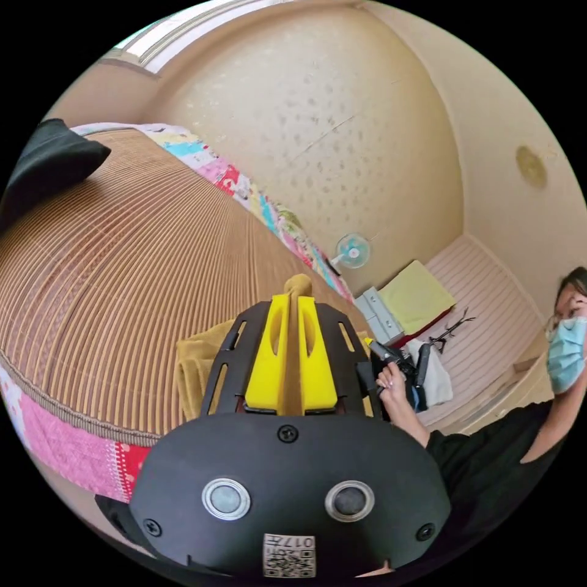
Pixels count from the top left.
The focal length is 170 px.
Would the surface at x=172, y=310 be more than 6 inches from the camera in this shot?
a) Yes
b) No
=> a
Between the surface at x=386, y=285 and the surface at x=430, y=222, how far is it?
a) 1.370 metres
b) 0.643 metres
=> a
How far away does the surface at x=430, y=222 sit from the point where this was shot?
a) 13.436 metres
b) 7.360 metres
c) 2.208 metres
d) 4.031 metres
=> c
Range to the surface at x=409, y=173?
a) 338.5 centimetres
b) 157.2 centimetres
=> b
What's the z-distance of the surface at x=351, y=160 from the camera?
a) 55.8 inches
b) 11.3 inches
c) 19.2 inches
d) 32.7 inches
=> a
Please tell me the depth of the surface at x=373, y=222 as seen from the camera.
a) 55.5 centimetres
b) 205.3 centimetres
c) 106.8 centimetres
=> b
